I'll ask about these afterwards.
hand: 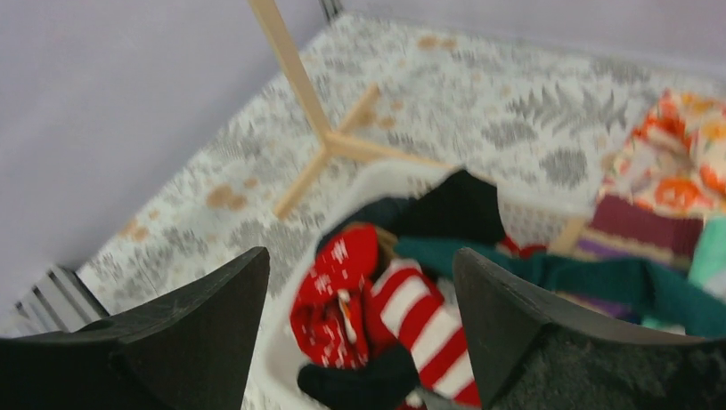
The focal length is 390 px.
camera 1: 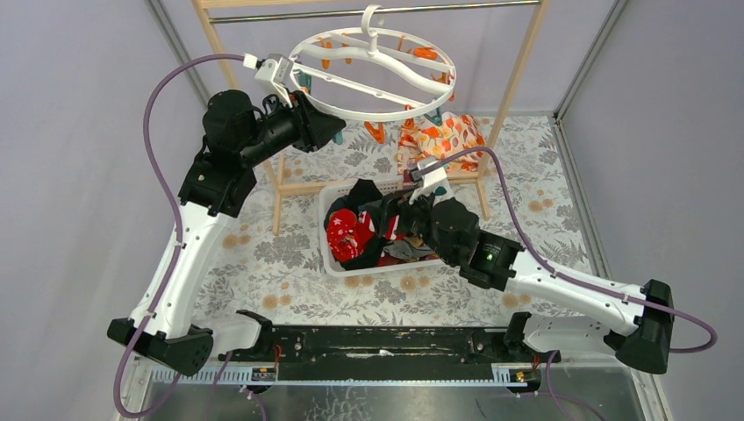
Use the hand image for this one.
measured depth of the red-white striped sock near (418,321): 247mm
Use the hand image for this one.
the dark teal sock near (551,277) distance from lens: 273mm
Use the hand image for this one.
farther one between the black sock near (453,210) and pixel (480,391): The black sock near (453,210)
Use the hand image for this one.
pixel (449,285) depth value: 284mm
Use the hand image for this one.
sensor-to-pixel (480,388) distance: 116mm
